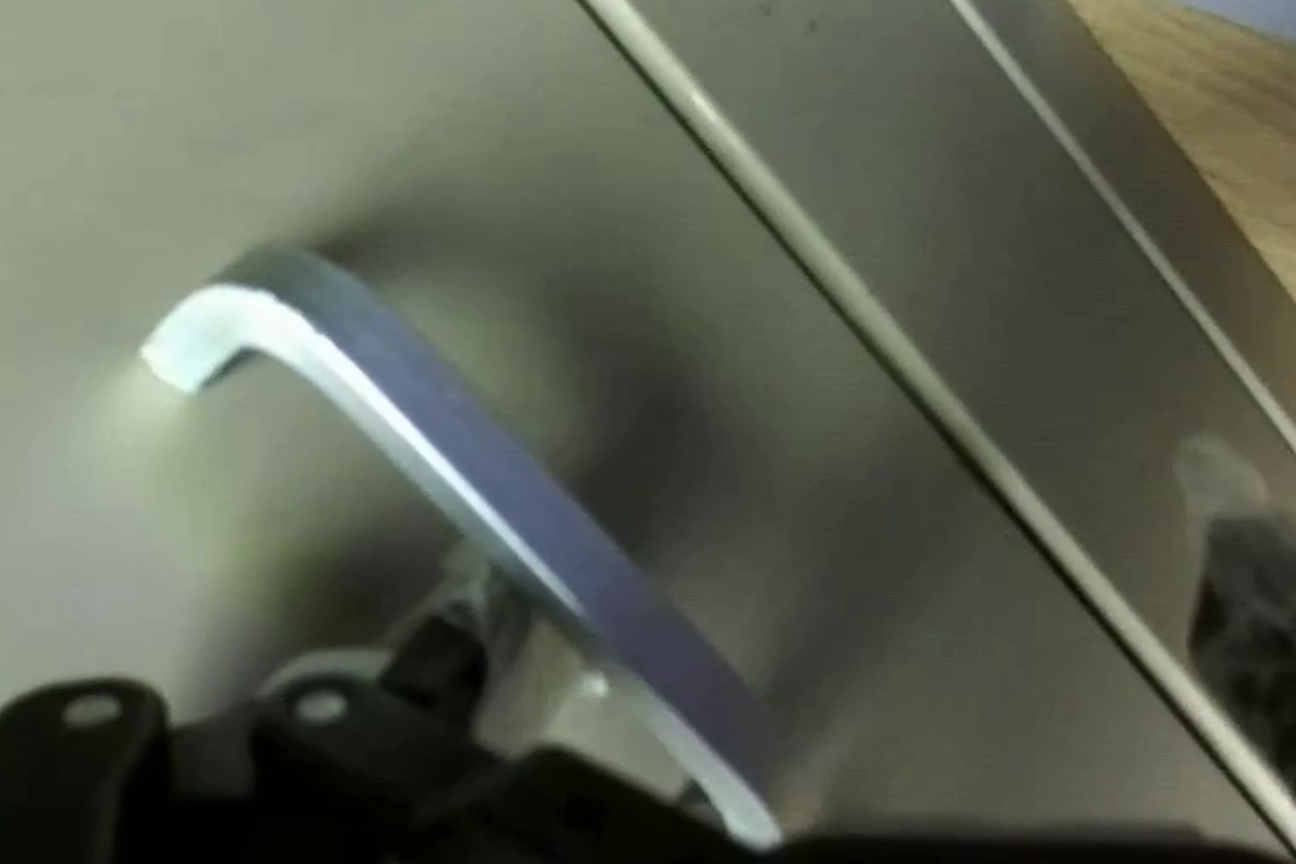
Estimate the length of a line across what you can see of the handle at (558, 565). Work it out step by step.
Actual span ≈ 8.0 cm
Edge pixels: (204, 285), (767, 731)
Apparent span = √((767 − 204)² + (731 − 285)²) = 718 px
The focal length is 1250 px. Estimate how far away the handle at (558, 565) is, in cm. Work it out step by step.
Distance from the camera = focal length × actual span / apparent span = 1250 × 8.0 / 718 = 13.9 cm
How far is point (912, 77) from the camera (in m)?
0.259
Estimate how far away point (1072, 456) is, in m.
0.247
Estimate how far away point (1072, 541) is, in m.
0.238
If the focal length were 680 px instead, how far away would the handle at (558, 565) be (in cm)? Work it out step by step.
Distance from the camera = focal length × actual span / apparent span = 680 × 8.0 / 718 = 7.6 cm
